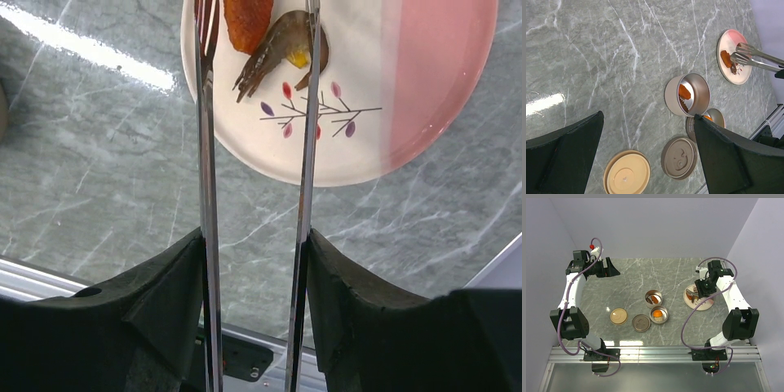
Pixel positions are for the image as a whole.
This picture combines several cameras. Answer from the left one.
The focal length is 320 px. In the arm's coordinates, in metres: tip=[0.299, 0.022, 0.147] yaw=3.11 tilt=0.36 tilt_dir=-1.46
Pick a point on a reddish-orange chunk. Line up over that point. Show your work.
Reddish-orange chunk: at (249, 20)
Where the gripper would land: (270, 138)
Offset right in the image ~ -0.013 m
Offset up in the image ~ 0.085 m
Image right, in the arm's axes = (cos(yaw), sin(yaw)) = (cos(3.11), sin(3.11)) = (-1.000, 0.032)
Image up, in the arm's axes = (-sin(yaw), cos(yaw)) = (-0.032, -1.000)
Move = offset right * image right + offset up * image up = -0.013 * (-1.000, 0.032) + 0.085 * (-0.032, -1.000) = (0.010, -0.085) m
New position = tip + move = (0.299, 0.022) + (0.010, -0.085) = (0.309, -0.063) m
Length of the move = sqrt(0.010**2 + (-0.085)**2) = 0.086 m
Already lined up (within 0.02 m)? 0.086 >= 0.02, so no
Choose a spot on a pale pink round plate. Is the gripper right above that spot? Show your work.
Pale pink round plate: at (424, 81)
Where the gripper would land: (270, 138)
Offset right in the image ~ 0.113 m
Offset up in the image ~ 0.046 m
Image right, in the arm's axes = (cos(yaw), sin(yaw)) = (cos(3.11), sin(3.11)) = (-1.000, 0.032)
Image up, in the arm's axes = (-sin(yaw), cos(yaw)) = (-0.032, -1.000)
Move = offset right * image right + offset up * image up = 0.113 * (-1.000, 0.032) + 0.046 * (-0.032, -1.000) = (-0.114, -0.042) m
New position = tip + move = (0.299, 0.022) + (-0.114, -0.042) = (0.185, -0.020) m
Length of the move = sqrt((-0.114)**2 + (-0.042)**2) = 0.121 m
Lined up (within 0.02 m)? 0.121 >= 0.02, so no
